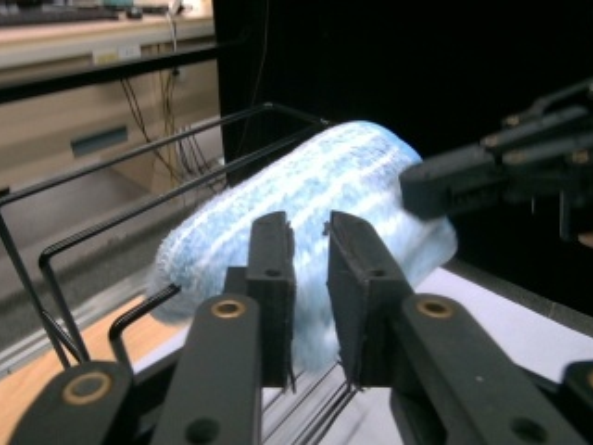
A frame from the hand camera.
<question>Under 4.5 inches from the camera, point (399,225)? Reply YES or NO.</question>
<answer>NO</answer>
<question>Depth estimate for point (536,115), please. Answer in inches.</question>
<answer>Depth: 8.0 inches.</answer>
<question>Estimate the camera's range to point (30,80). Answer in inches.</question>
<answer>Close to 32.8 inches.</answer>
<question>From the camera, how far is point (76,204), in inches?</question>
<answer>Roughly 66.1 inches from the viewpoint.</answer>
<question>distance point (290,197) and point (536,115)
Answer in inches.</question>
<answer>I'd say 5.0 inches.</answer>
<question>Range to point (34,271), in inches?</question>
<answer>About 52.6 inches.</answer>
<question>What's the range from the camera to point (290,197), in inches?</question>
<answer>7.1 inches.</answer>
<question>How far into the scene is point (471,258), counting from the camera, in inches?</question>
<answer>Approximately 54.4 inches.</answer>
